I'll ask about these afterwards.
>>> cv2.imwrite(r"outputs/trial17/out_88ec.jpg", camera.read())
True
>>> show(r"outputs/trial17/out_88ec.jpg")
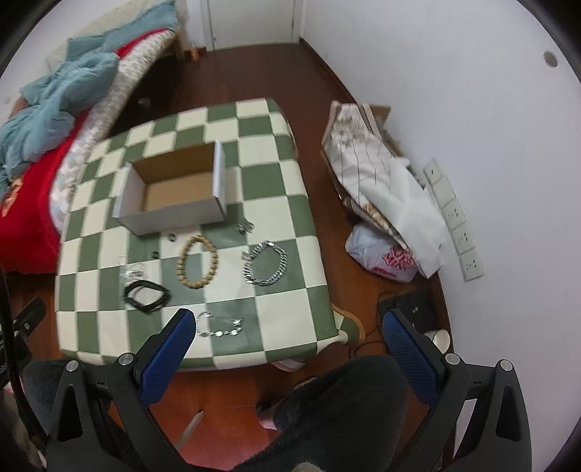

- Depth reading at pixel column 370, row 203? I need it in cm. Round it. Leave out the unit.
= 66
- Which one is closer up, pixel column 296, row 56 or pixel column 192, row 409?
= pixel column 192, row 409
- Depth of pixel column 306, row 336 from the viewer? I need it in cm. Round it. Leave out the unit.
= 30
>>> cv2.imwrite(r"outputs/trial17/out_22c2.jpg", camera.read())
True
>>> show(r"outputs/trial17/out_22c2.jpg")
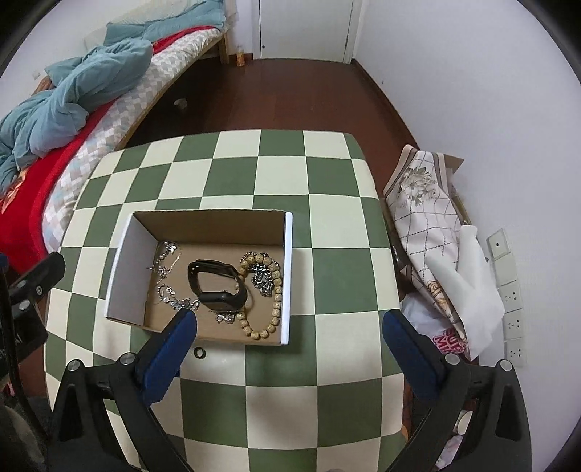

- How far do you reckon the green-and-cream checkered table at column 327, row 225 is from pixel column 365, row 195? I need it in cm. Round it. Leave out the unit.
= 8
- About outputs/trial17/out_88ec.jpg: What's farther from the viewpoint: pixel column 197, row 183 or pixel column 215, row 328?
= pixel column 197, row 183
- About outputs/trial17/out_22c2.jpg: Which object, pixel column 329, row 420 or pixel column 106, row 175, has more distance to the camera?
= pixel column 106, row 175
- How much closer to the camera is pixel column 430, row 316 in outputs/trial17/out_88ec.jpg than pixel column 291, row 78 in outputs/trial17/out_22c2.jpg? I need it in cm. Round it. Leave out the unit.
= 62
